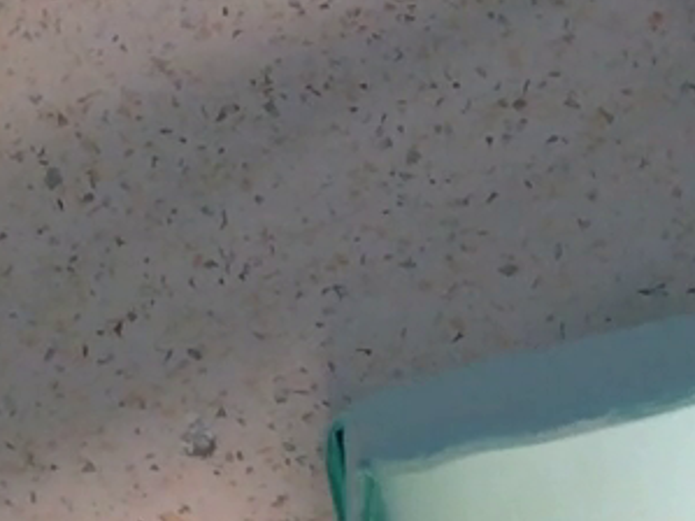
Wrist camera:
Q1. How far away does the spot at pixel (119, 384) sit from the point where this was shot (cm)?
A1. Estimated at 20.7 centimetres.

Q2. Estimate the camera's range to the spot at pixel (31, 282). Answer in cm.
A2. 21.2 centimetres, roughly.

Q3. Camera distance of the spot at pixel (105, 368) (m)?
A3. 0.208 metres.

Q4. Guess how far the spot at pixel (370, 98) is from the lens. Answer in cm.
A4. 22.0 centimetres or so.

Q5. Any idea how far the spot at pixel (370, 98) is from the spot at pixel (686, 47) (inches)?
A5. Around 3.1 inches.

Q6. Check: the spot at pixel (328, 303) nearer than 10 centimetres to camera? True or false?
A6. false

